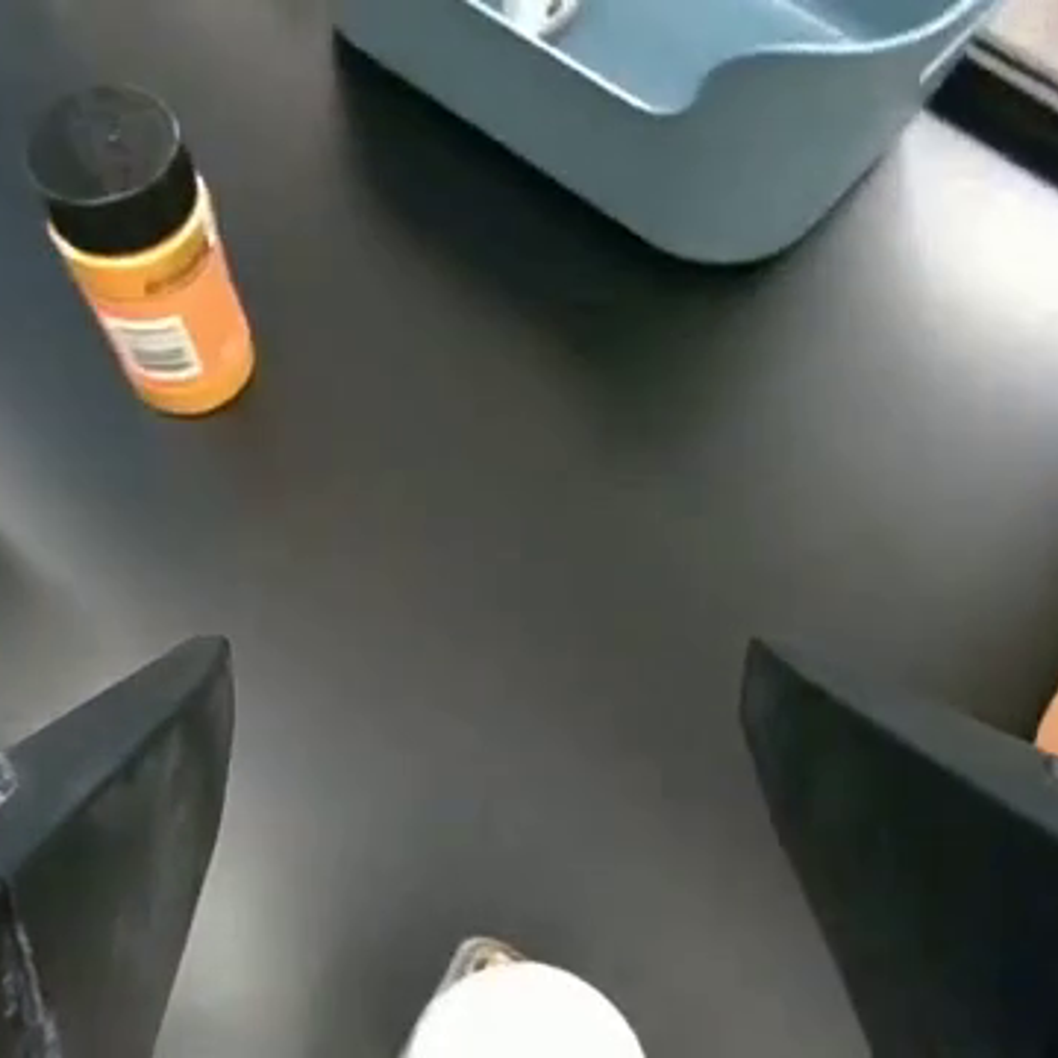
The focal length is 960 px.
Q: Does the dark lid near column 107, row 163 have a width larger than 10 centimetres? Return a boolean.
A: false
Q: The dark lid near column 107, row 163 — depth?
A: ~25.8 centimetres
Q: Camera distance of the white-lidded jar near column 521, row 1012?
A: ~17.7 centimetres
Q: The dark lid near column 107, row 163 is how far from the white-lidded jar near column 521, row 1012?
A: ~23.0 centimetres
